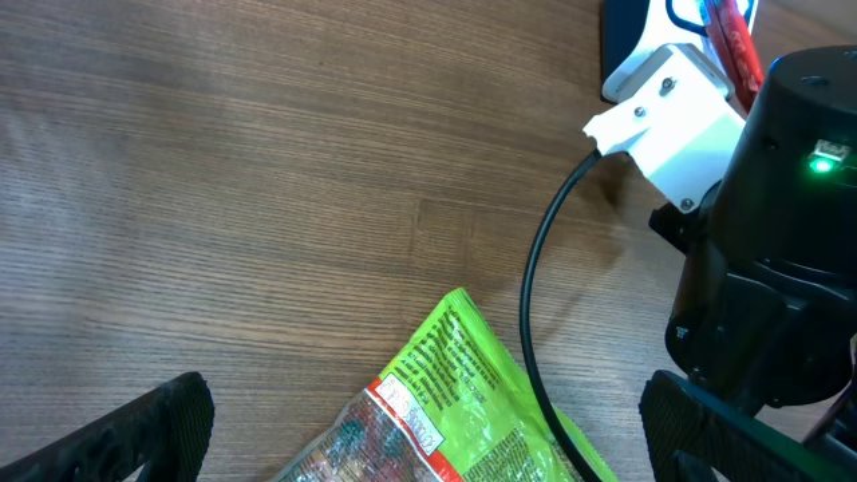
<question>teleop check: sideways distance from claw to the green packet (centimeters)? Tell me briefly.</question>
<answer>0.8 cm right or so.</answer>
<question>20 cm forward along the gripper axis — would that still leave it short of the green packet?</question>
<answer>No</answer>
<question>Identify whether the end effector should move up or down in the wrist image to point at the green packet. Tell me briefly.</question>
<answer>Down, as the camera sees it.</answer>
